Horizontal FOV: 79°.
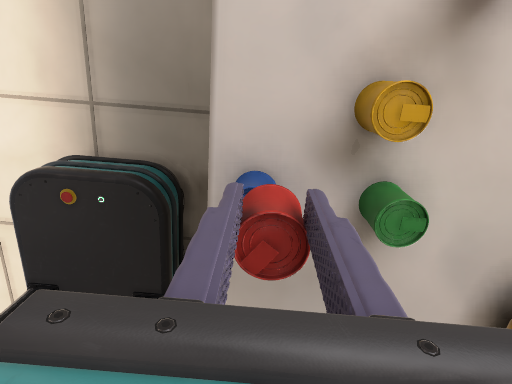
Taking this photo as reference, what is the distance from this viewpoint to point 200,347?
0.06 meters

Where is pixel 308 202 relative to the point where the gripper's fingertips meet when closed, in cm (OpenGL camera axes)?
(2.0, 0.1, 1.7)

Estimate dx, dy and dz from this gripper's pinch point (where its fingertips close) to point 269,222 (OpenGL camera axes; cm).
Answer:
(-0.4, -1.2, 1.4)

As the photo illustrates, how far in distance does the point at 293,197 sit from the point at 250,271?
0.213 ft

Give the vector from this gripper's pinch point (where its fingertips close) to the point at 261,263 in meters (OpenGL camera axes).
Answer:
(-0.008, -0.040, 0.006)

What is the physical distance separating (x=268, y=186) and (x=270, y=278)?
0.07m

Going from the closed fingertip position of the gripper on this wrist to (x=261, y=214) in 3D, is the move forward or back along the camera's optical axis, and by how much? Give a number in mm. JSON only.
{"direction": "back", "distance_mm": 20}

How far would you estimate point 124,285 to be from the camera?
100.7 centimetres

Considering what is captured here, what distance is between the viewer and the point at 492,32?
28.1 centimetres

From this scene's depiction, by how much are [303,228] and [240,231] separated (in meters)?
0.04

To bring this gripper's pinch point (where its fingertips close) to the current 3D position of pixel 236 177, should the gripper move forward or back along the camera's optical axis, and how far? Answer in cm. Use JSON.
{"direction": "forward", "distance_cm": 12.8}

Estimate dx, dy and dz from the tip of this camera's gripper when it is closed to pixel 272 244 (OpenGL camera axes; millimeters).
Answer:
(-1, -27, 9)

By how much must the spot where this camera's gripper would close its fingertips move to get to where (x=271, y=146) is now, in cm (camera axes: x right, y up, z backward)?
(0.4, 5.5, -11.5)

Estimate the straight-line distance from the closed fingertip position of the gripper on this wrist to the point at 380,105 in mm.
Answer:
130

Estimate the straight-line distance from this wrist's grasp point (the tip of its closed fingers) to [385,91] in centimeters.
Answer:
13.7

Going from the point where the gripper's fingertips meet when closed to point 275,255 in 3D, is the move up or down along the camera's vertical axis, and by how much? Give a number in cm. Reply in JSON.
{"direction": "down", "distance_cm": 3.4}

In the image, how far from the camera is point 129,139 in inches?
44.06

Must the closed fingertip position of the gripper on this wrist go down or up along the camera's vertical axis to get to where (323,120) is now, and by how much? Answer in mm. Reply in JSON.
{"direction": "up", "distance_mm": 79}

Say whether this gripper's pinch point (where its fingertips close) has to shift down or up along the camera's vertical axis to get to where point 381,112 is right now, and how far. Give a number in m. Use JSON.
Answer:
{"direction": "up", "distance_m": 0.074}

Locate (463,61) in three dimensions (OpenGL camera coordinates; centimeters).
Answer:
(19.5, 12.2, -29.0)
